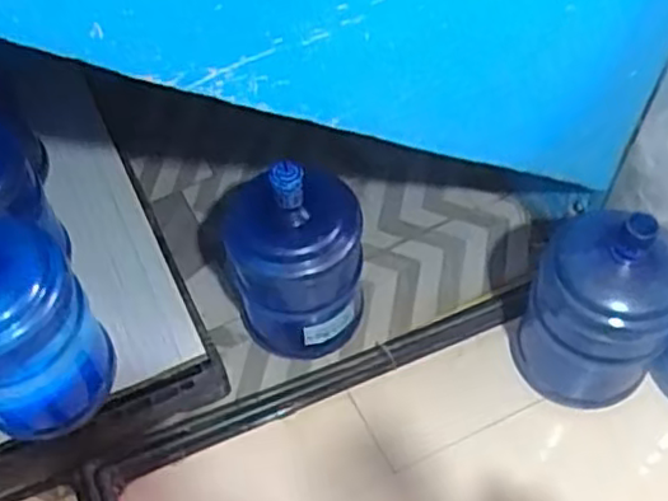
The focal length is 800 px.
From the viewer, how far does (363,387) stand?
5.146ft

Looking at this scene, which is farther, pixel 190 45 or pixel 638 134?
pixel 638 134

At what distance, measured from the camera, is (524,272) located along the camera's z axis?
1.707 metres

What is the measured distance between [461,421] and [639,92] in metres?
0.670

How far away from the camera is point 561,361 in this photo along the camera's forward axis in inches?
60.18

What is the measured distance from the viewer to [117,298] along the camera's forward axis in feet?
5.168

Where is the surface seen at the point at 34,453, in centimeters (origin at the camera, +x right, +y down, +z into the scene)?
(-53.8, 36.5, 141.4)

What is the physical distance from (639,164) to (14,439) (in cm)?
119.0

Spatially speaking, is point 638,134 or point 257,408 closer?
point 638,134

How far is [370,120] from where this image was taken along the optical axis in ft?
3.460

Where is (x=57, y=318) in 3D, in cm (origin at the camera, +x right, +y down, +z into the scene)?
(-42.1, 10.4, 120.1)

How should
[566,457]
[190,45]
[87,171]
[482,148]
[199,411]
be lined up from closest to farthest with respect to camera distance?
[190,45] → [482,148] → [199,411] → [87,171] → [566,457]

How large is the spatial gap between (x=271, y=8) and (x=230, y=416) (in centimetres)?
90.5

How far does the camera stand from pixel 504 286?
5.501ft

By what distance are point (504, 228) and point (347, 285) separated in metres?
0.480

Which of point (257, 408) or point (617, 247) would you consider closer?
point (617, 247)

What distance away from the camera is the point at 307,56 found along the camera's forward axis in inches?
35.39

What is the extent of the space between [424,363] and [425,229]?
312mm

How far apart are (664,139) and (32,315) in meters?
1.040

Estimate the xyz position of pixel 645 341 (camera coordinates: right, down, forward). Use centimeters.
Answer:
(50.8, 14.9, 133.1)

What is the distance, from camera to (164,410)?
4.777ft

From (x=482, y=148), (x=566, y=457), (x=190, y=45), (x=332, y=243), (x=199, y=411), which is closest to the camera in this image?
(x=190, y=45)

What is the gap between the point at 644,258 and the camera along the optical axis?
1.290 metres
